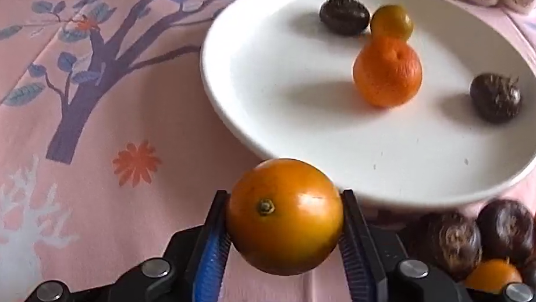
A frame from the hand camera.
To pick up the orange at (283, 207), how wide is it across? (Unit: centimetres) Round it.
4 centimetres

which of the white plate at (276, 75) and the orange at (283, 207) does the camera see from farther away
the white plate

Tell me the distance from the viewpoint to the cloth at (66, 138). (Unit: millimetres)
217 millimetres

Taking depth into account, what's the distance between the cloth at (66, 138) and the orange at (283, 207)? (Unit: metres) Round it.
0.19 metres

